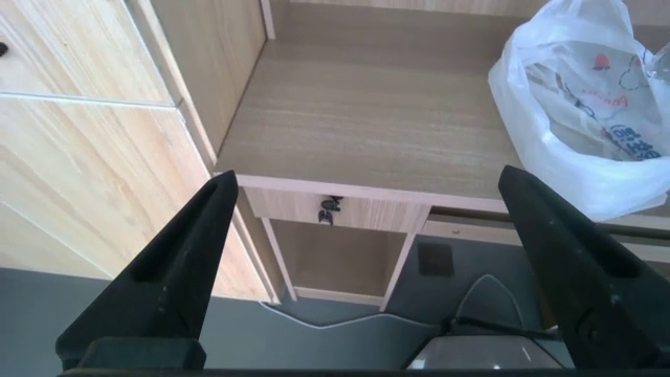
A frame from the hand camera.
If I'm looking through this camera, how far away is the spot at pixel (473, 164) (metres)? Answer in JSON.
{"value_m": 0.487}
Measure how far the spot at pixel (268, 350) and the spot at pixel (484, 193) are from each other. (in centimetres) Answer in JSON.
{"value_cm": 82.1}
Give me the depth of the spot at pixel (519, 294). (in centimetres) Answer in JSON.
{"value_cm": 109.1}
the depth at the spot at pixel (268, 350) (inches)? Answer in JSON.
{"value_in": 39.9}
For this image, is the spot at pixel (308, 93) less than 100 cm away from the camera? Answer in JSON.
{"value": true}
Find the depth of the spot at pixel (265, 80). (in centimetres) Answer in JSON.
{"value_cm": 58.3}
